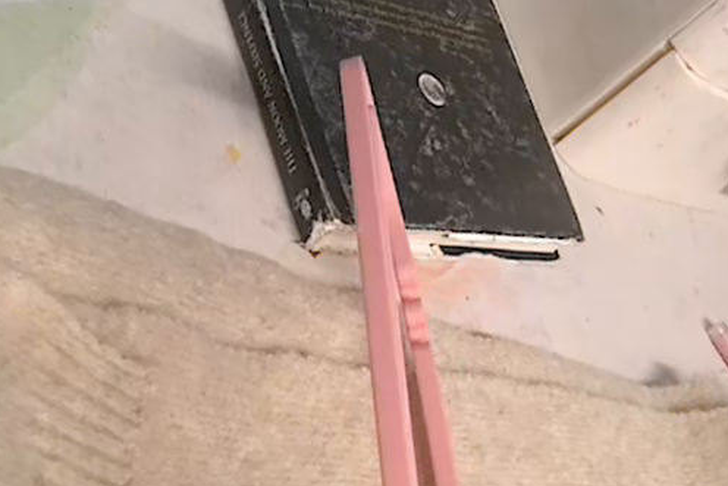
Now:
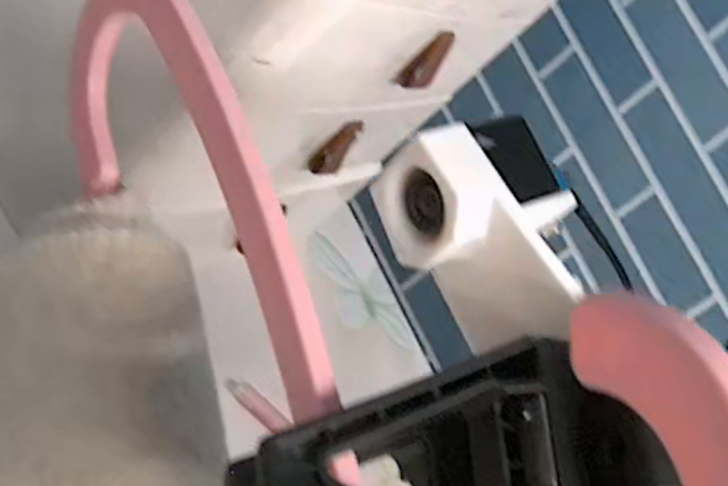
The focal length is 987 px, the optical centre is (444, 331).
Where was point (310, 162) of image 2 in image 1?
out of view
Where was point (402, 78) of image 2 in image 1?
out of view
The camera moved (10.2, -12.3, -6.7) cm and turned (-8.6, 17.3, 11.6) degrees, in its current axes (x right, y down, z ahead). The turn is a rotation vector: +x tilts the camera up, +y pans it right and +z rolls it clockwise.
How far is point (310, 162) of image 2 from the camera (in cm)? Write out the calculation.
In image 1: out of view, so can't triangulate
Depth ≈ 61.0 cm
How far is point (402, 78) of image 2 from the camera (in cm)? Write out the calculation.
In image 1: out of view, so can't triangulate
Depth ≈ 57.1 cm
